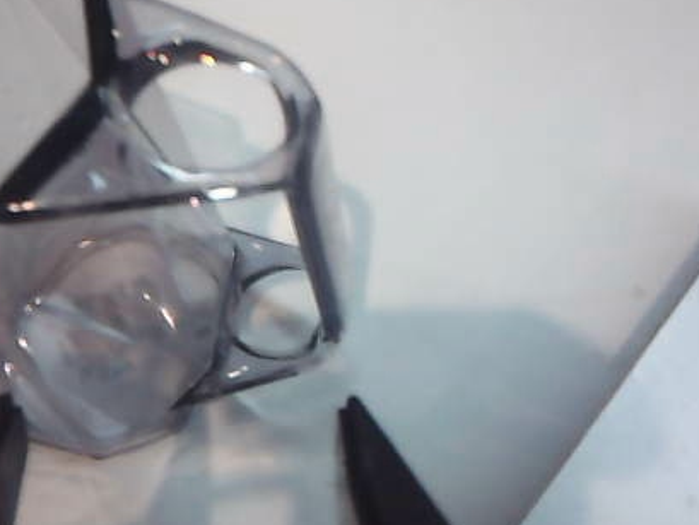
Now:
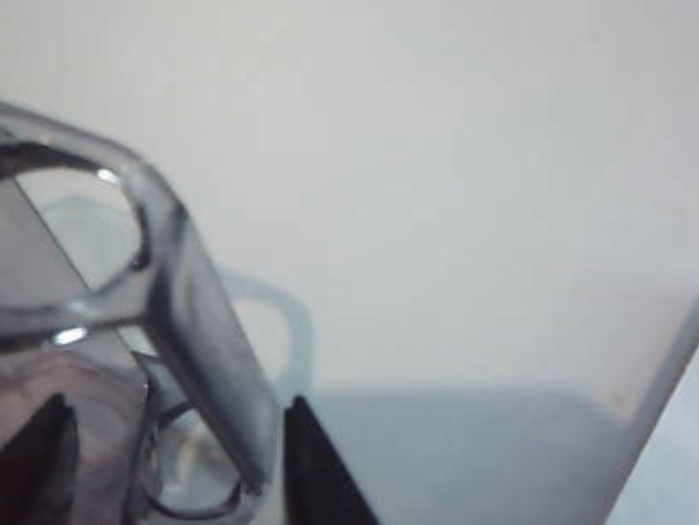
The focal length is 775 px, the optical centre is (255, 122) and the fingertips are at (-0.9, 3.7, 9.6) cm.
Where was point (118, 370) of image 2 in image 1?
[205, 241]
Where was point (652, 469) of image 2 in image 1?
[665, 345]
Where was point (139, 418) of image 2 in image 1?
[226, 279]
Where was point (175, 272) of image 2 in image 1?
[312, 150]
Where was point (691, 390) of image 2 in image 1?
out of view
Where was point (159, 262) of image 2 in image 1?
[302, 141]
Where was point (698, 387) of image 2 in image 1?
out of view
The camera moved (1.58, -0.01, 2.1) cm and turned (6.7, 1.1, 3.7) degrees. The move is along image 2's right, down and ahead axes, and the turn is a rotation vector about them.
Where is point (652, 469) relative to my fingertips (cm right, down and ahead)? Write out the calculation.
Match in image 1: (665, 345)
Lens distortion: small
Without the rotation = (665, 345) rotated by (-6.7, -1.1, -3.7) degrees = (679, 416)
Parallax in y = 416 - 469 = -53 px
Pixels from centre = 416 - 122 = 294 px
Depth = (focal length · move down - pixels from centre · move ahead) / parallax = (775 · (-0.01) - 294 · 2.1) / (-53) = (-7.75 - 617.4) / (-53) = -625.15 / (-53) = 11.8 cm
Right of the camera = (x - centre x) · depth / focal length = (652 - 255) · 11.8 / 775 = 6.0 cm
Down from the camera = (y - centre y) · depth / focal length = (469 - 122) · 11.8 / 775 = 5.3 cm
From the fingertips = (right, down, depth) - fingertips = (6.0, 5.3, 11.8) - (-0.9, 3.7, 9.6) = (6.9, 1.6, 2.2) cm
Would closing now pinch that exact spot? no
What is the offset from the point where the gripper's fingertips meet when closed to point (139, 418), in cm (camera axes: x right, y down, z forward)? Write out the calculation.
Match in image 1: (226, 279)
Lens distortion: small
Without the rotation = (226, 279) rotated by (-6.7, -1.1, -3.7) degrees = (223, 378)
Parallax in x = 223 - 139 = 84 px
Pixels from centre = 223 - 255 = -32 px
Depth = (focal length · move right - pixels from centre · move ahead) / parallax = (775 · 1.58 - (-32) · 2.1) / 84 = (1224.5 - (-67.2)) / 84 = 1291.7 / 84 = 15.4 cm
Right of the camera = (x - centre x) · depth / focal length = (139 - 255) · 15.4 / 775 = -2.3 cm
Down from the camera = (y - centre y) · depth / focal length = (418 - 122) · 15.4 / 775 = 5.9 cm
From the fingertips = (right, down, depth) - fingertips = (-2.3, 5.9, 15.4) - (-0.9, 3.7, 9.6) = (-1.4, 2.2, 5.8) cm
Would closing now pinch that exact spot? no
